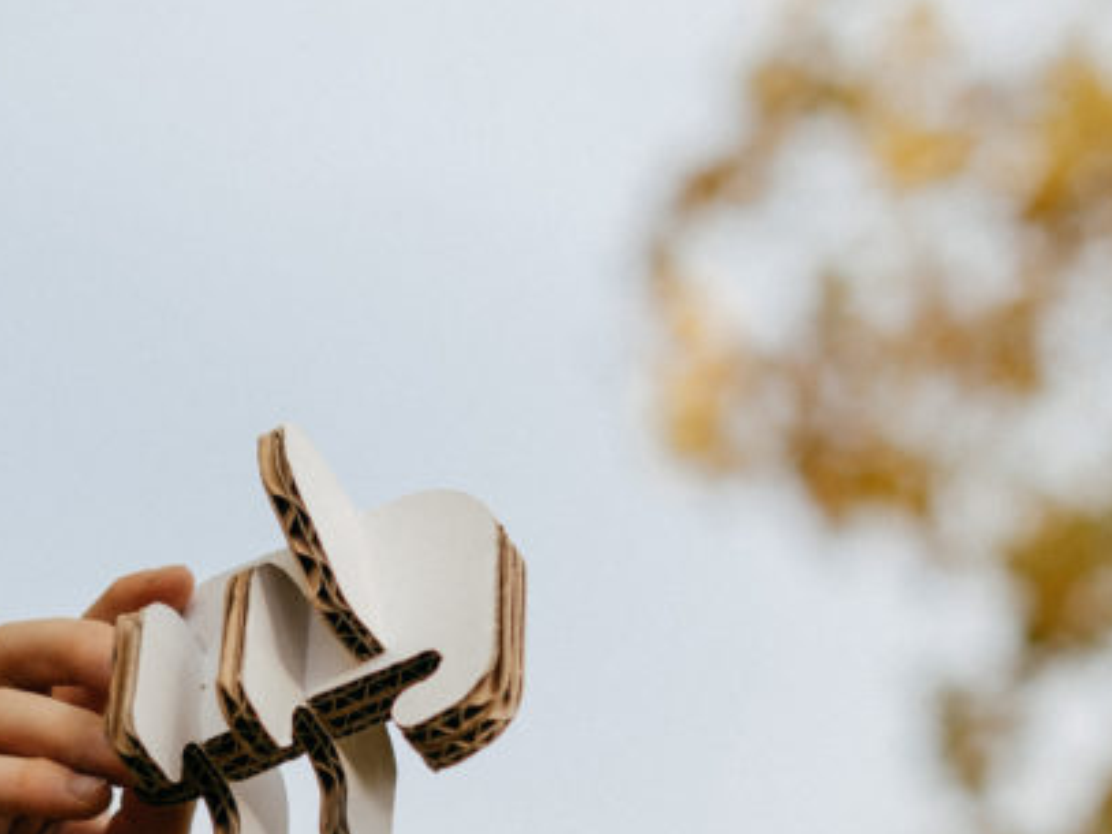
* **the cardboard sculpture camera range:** 79.6 cm
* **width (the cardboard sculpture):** 6.6 cm
